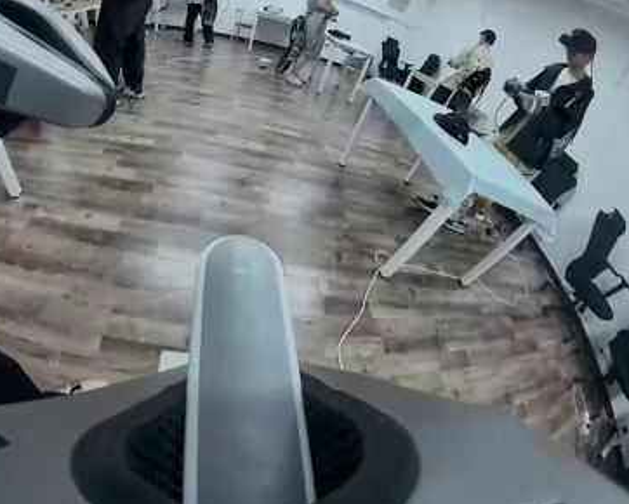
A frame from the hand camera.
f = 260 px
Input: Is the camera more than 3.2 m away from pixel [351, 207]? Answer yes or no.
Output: No
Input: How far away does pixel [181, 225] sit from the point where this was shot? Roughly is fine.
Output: 1.2 m
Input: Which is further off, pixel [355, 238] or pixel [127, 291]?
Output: Pixel [355, 238]
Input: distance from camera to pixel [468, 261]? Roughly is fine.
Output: 2.1 m
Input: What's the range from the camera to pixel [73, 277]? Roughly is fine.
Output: 0.8 m
